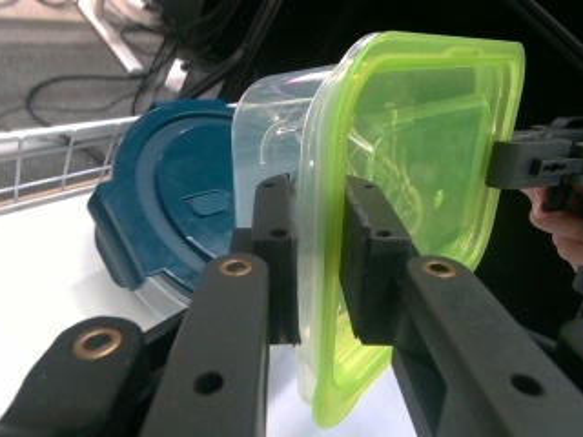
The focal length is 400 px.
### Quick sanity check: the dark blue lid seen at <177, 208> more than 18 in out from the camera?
No

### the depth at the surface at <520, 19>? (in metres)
1.064 m

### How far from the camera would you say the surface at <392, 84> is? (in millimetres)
163 mm

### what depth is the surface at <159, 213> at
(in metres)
0.178 m

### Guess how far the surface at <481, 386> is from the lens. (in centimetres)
5.2 cm

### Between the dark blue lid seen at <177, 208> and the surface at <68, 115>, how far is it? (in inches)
58.2 in

